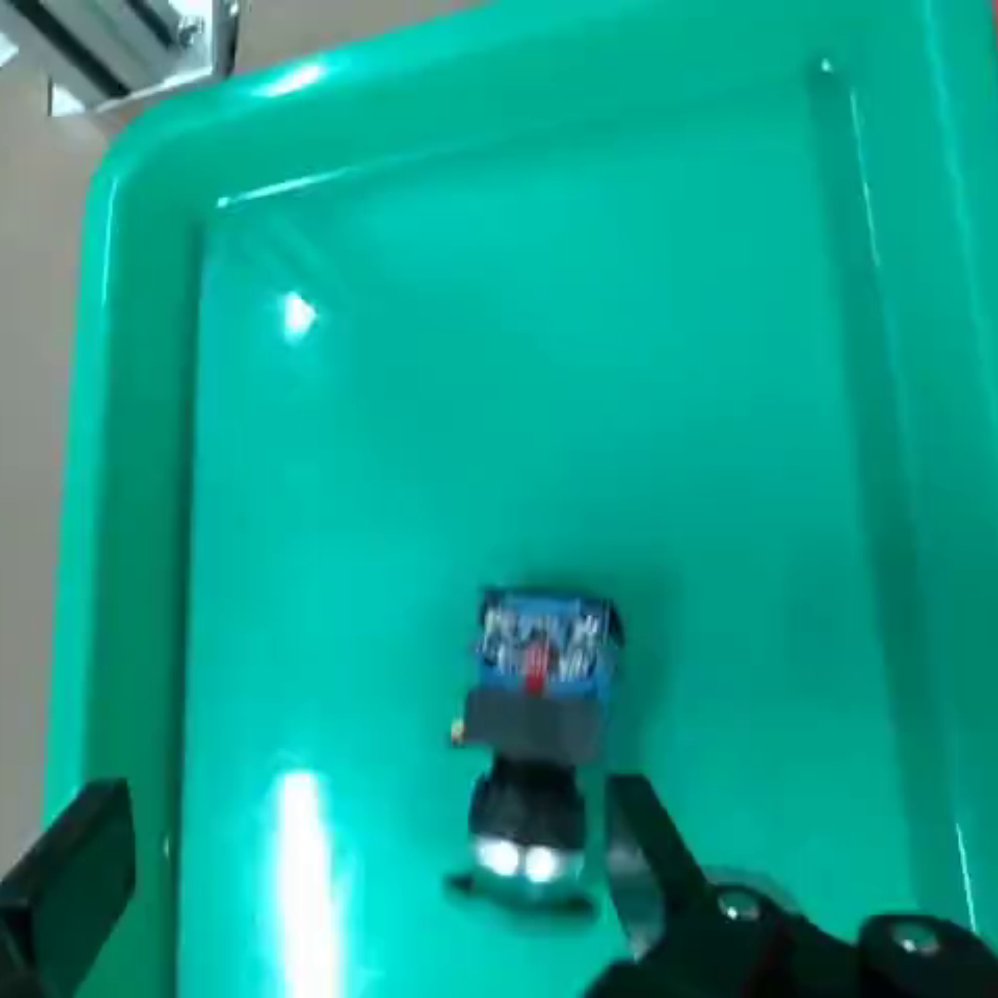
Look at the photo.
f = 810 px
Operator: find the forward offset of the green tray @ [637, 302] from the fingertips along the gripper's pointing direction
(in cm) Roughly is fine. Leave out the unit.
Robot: 9
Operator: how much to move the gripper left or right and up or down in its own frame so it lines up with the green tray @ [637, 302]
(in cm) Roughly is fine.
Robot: right: 7 / up: 10
